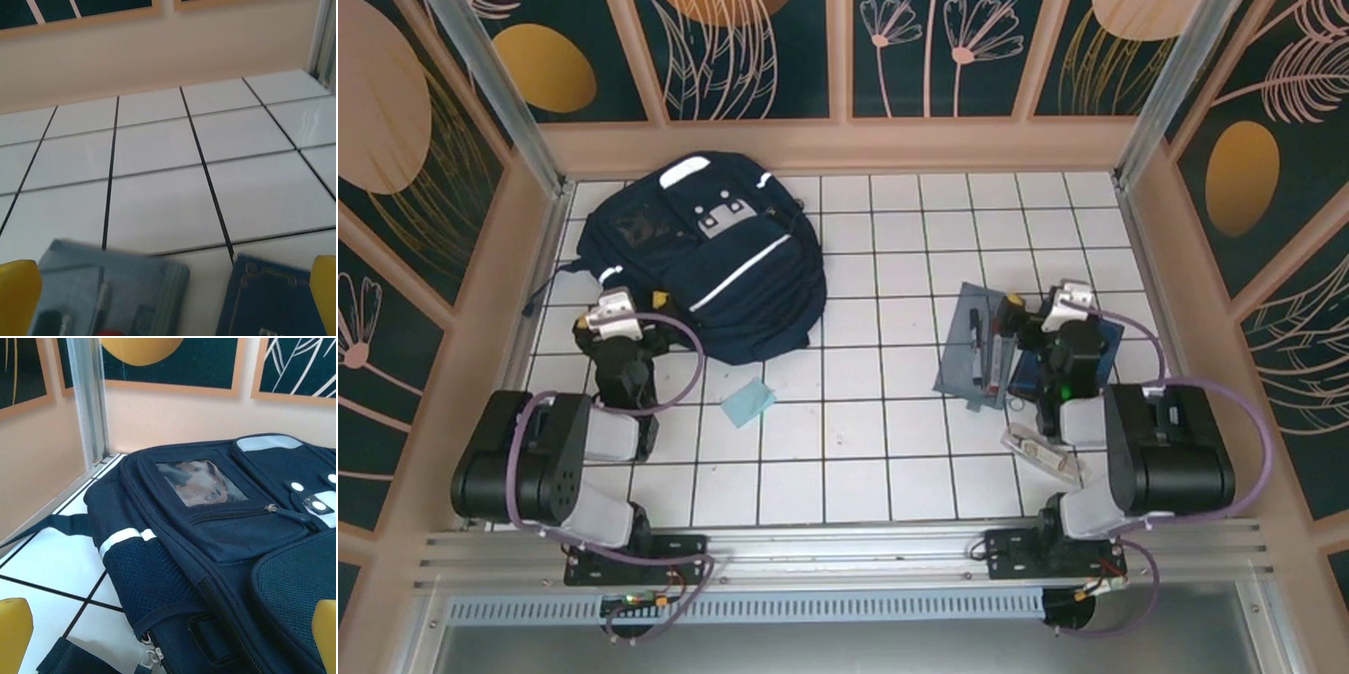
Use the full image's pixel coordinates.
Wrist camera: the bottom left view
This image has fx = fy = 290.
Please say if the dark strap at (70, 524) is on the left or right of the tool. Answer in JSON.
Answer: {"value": "left"}
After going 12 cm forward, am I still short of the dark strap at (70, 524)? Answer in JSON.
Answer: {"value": true}
